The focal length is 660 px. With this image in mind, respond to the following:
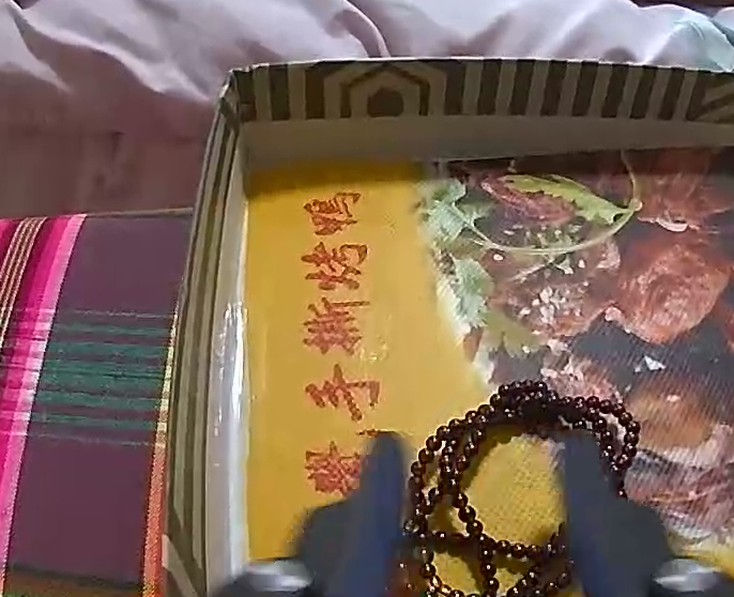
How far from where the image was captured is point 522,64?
18.0cm

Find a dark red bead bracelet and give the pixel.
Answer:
(498,494)

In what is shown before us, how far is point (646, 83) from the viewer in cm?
18.4

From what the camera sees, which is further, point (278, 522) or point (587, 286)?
point (587, 286)

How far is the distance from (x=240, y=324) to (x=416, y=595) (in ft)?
0.262

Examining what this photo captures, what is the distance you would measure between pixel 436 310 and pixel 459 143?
0.059 meters

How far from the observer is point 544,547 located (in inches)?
5.04

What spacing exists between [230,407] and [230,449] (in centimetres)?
1.1

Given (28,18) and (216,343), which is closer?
(216,343)

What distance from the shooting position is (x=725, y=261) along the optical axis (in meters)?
0.174

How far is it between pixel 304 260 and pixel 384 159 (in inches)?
1.72

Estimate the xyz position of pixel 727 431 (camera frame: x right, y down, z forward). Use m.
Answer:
(0.088, 0.034, 0.143)

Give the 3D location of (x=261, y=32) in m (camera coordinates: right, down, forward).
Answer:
(-0.062, -0.144, 0.339)

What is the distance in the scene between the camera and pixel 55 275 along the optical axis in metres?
0.179

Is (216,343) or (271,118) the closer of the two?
(216,343)

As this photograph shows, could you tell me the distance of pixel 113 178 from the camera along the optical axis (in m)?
0.378

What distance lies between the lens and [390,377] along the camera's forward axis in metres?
0.157

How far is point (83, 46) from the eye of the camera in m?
0.331

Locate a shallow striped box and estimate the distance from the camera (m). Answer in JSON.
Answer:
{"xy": [498, 93], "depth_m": 0.186}
